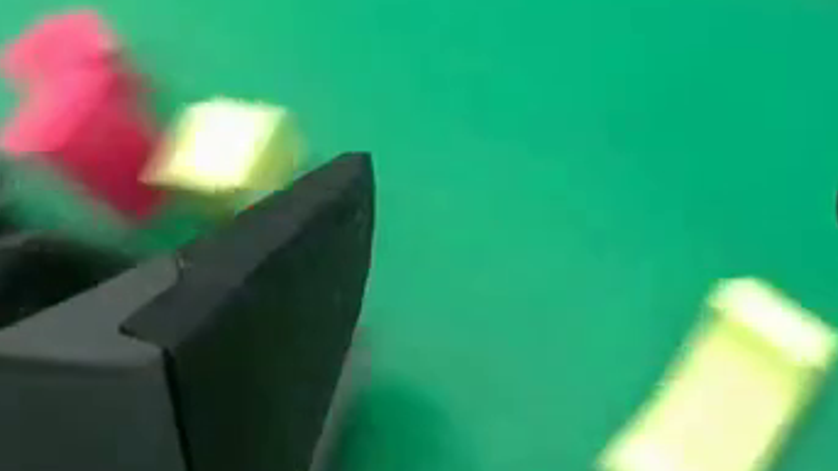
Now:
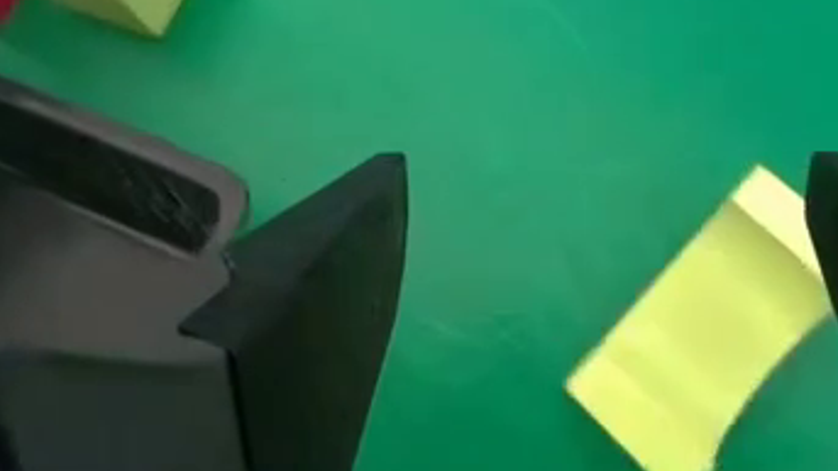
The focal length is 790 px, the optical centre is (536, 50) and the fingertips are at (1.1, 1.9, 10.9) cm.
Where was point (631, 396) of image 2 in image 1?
[652, 470]
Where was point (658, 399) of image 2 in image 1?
out of view
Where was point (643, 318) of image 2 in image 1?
[658, 406]
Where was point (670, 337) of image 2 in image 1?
[683, 421]
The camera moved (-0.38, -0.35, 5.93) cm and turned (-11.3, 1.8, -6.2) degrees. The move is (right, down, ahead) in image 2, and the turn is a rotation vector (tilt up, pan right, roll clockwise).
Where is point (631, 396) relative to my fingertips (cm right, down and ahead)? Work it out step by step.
In image 1: (652, 470)
Lens distortion: small
With the camera's turn undone = (652, 470) rotated by (11.3, -1.8, 6.2) degrees = (584, 294)
Parallax in y = 294 − 396 = -102 px
Pixels from centre = 294 − 50 = 244 px
Depth = (focal length × move down − pixels from centre × move ahead) / parallax = (790 × (-0.35) − 244 × 5.93) / (-102) = (-276.5 − 1446.92) / (-102) = -1723.42 / (-102) = 16.9 cm
Right of the camera = (x − centre x) × depth / focal length = (631 − 536) × 16.9 / 790 = 2.0 cm
Down from the camera = (y − centre y) × depth / focal length = (396 − 50) × 16.9 / 790 = 7.4 cm
Offset = (right, down, depth) − fingertips = (2.0, 7.4, 16.9) − (1.1, 1.9, 10.9) = (0.9, 5.5, 6.0) cm
Would closing now pinch that exact spot? no
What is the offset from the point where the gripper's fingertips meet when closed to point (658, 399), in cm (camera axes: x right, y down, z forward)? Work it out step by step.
In image 1: out of view, so can't triangulate
Depth by eye ≈ 16.4 cm
Right of the camera = (x − centre x) × depth / focal length = (658 − 536) × 16.4 / 790 = 2.5 cm
Down from the camera = (y − centre y) × depth / focal length = (399 − 50) × 16.4 / 790 = 7.2 cm
Offset = (right, down, depth) − fingertips = (2.5, 7.2, 16.4) − (1.1, 1.9, 10.9) = (1.4, 5.3, 5.5) cm
Would closing now pinch that exact spot? no
